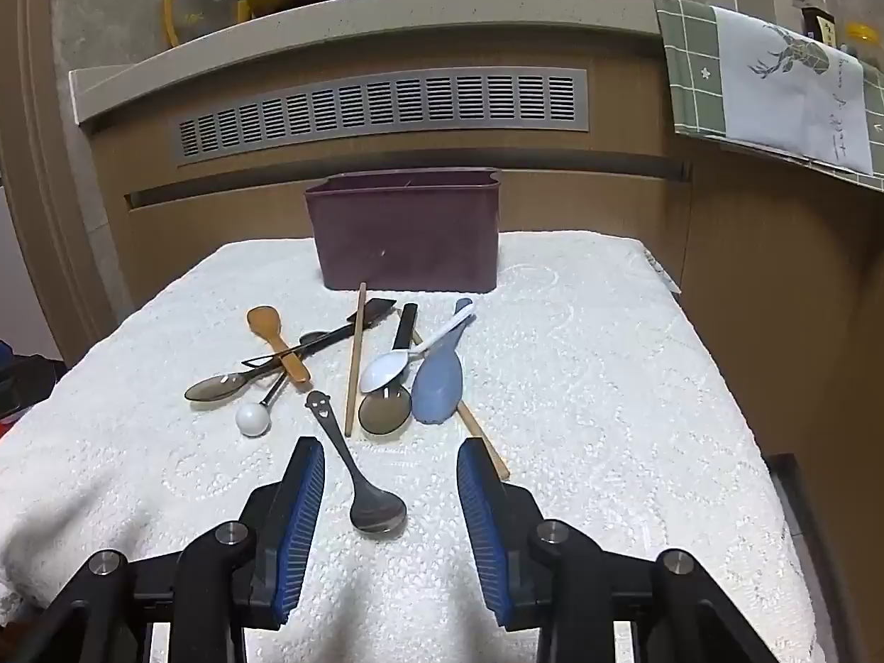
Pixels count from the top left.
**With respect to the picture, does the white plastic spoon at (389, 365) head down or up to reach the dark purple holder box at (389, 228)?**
Up

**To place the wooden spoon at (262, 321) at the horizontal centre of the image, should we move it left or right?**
Right

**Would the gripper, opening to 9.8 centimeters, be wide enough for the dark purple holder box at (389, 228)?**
No

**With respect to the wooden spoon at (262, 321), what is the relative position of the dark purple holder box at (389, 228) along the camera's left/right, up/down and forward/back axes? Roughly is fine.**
12 centimeters right, then 9 centimeters up, then 1 centimeter forward

